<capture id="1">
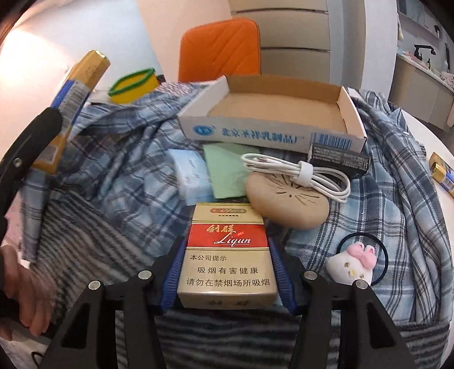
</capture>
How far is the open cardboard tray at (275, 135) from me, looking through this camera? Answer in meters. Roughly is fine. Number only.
0.20

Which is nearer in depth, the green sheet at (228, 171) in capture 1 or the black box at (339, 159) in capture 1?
black box

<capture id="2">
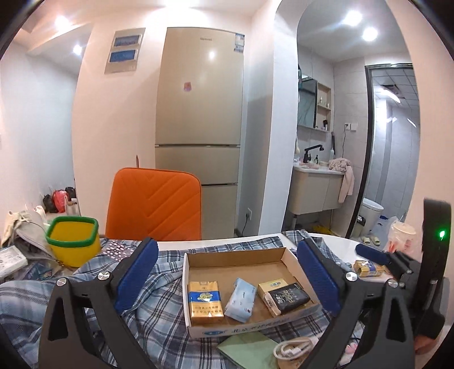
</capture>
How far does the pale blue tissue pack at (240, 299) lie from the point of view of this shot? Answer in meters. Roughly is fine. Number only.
0.25

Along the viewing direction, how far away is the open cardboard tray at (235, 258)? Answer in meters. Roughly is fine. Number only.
0.37

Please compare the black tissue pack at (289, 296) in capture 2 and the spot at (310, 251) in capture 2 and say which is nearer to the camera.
spot at (310, 251) in capture 2

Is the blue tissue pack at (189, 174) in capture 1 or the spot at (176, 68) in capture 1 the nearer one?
blue tissue pack at (189, 174) in capture 1

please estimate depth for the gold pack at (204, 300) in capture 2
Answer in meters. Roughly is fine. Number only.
0.25

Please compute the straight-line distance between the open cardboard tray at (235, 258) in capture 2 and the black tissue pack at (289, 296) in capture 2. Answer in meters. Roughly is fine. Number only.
0.16

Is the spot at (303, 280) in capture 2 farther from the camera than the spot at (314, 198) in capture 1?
Yep.

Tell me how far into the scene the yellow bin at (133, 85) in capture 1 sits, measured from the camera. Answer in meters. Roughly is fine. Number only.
0.37

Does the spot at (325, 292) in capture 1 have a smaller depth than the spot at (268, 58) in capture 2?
Yep.

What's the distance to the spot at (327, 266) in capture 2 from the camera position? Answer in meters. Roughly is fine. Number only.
0.07

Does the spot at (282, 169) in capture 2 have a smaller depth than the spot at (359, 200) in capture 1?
Nope.

